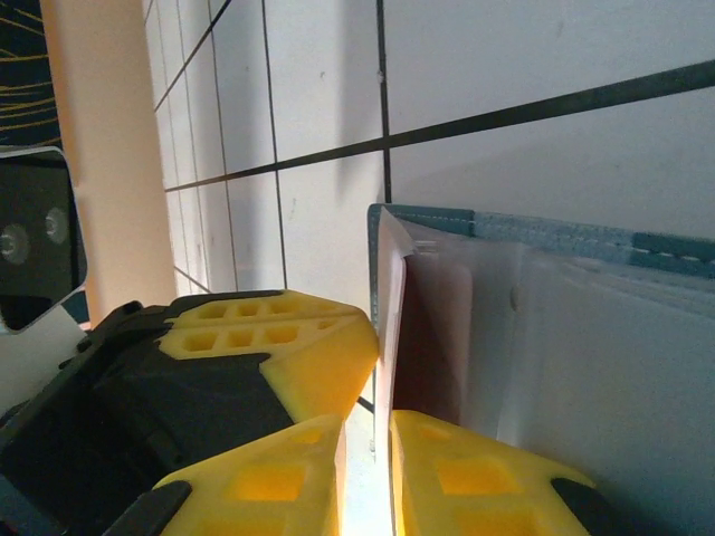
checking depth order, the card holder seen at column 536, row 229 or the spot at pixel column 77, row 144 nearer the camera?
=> The card holder seen at column 536, row 229 is in front.
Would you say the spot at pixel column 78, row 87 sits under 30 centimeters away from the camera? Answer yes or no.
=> No
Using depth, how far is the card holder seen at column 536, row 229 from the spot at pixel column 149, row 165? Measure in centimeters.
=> Somewhere around 64.3 centimeters.
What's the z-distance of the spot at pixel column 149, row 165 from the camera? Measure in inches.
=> 24.7 inches.
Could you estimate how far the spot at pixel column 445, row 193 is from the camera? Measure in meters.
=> That's 0.123 meters.
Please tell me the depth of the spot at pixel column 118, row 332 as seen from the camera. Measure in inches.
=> About 5.5 inches from the camera.
